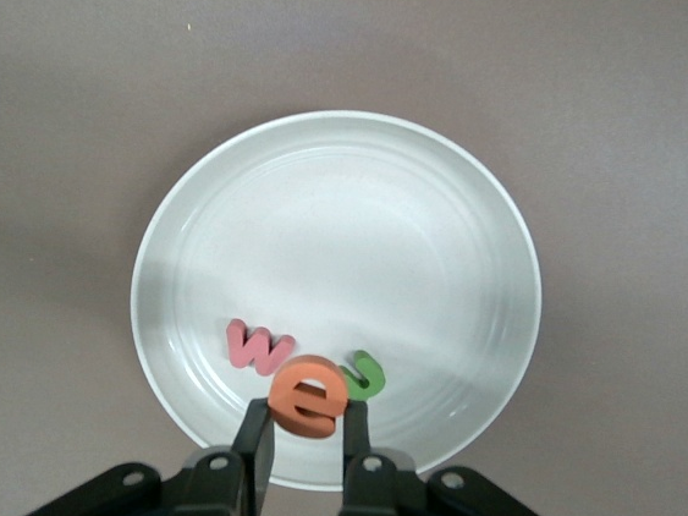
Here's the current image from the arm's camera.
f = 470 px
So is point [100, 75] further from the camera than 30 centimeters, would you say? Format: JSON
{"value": false}
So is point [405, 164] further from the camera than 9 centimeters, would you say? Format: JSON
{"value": true}
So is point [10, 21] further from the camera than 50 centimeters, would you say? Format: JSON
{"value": false}
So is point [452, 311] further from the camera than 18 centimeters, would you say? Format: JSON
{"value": true}
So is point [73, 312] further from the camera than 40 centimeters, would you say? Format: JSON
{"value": false}
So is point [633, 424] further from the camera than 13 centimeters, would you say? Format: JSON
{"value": true}
